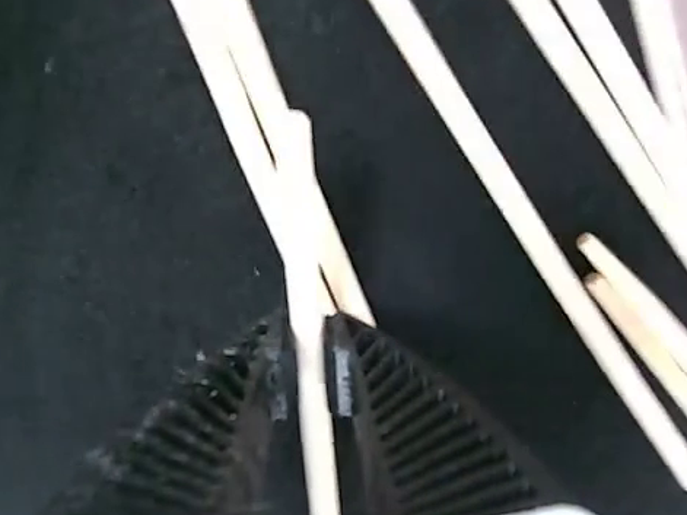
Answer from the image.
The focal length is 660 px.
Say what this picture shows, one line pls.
A close-up of a black ribbed gripper around a thin pale stick, with similar sticks scattered on a dark surface.
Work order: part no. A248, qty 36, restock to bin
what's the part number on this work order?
A248
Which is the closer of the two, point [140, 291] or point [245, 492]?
point [245, 492]
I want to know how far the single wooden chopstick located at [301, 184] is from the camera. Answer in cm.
~12 cm
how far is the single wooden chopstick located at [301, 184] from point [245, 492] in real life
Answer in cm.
~6 cm
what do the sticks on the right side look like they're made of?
They look like light-coloured wood.
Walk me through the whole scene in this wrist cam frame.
A black gripper with ribbed fingers reaches in from the bottom and has a pale, thin stick between its fingertips. More pale sticks lie across a dark surface, most of them slanting from upper left to lower right. Some are cut off by the frame edges.
